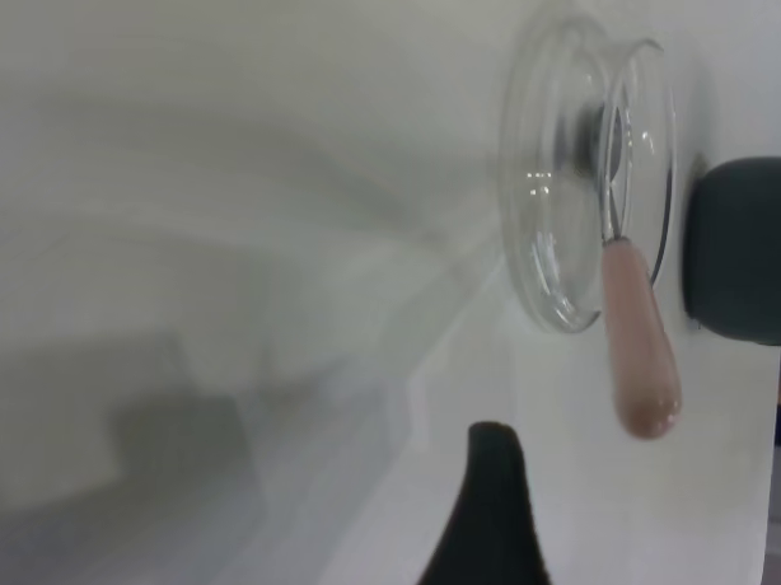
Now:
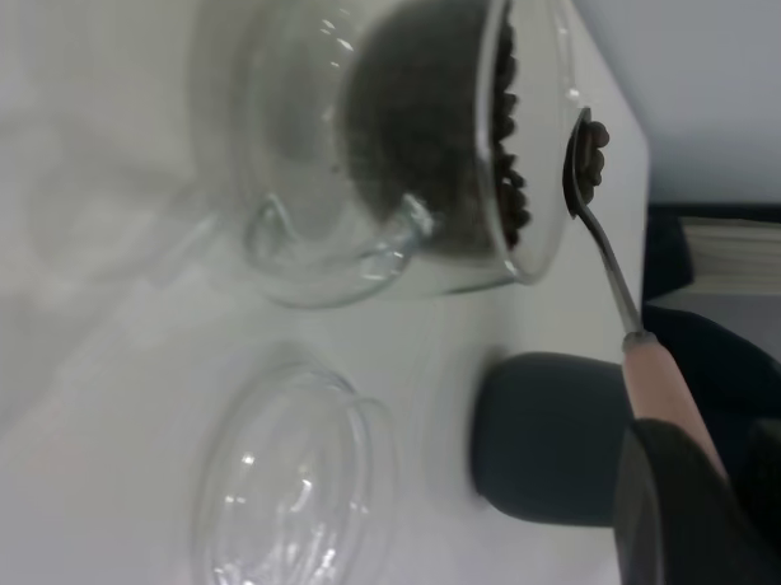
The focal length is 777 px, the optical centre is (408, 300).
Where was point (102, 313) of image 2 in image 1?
out of view
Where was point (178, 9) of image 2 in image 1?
out of view
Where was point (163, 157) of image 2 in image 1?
out of view
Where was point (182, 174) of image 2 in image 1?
out of view
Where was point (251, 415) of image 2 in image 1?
[542, 53]
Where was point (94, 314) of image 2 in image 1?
out of view
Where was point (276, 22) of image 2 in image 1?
out of view
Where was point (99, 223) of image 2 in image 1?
out of view
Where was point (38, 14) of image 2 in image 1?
out of view
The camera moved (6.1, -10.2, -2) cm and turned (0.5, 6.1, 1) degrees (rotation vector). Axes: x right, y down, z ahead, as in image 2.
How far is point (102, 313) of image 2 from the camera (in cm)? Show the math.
Match in image 1: out of view, so can't triangulate
Estimated depth: about 18.5 cm
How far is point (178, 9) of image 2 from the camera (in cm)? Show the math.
Match in image 1: out of view, so can't triangulate
Estimated depth: about 20.5 cm
